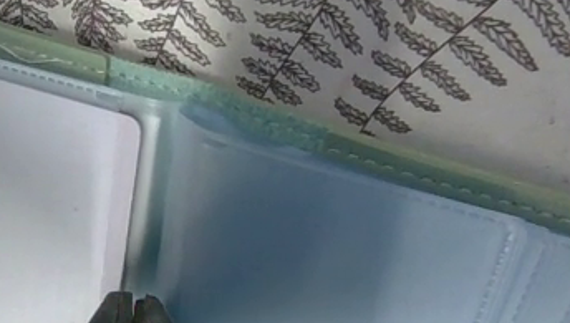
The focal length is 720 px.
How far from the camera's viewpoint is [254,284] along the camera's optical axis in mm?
137

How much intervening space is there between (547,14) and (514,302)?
4.5cm

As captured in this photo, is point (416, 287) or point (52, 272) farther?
point (52, 272)

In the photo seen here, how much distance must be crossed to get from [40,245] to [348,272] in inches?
2.62

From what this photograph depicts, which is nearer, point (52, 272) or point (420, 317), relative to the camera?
point (420, 317)

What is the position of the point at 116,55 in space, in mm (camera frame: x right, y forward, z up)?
(-33, 138, 21)

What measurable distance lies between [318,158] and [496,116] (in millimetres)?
28

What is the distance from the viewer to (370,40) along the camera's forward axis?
12.3 centimetres

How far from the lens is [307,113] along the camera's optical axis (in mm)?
131

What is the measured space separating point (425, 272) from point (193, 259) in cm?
4.3

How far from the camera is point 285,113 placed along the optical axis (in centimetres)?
13.2

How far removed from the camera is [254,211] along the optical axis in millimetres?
133

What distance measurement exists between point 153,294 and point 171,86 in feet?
0.142

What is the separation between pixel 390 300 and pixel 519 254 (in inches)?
0.88

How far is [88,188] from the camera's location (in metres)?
0.141

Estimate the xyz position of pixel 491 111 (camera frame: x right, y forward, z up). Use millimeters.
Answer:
(31, 122, 7)

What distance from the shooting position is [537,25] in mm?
116

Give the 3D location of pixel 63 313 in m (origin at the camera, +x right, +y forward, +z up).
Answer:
(-0.049, 0.154, -0.034)

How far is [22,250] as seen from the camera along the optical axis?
0.151 m

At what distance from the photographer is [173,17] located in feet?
0.435

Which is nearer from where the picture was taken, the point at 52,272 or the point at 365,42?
the point at 365,42
